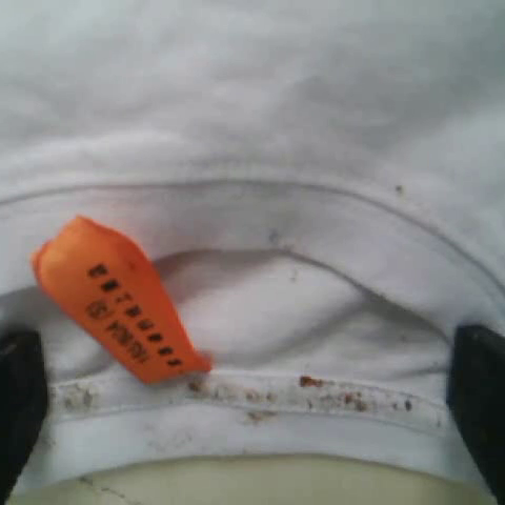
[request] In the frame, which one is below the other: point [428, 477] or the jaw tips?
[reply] point [428, 477]
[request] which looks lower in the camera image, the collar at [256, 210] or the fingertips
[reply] the fingertips
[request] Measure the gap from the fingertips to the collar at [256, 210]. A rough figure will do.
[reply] 39 millimetres
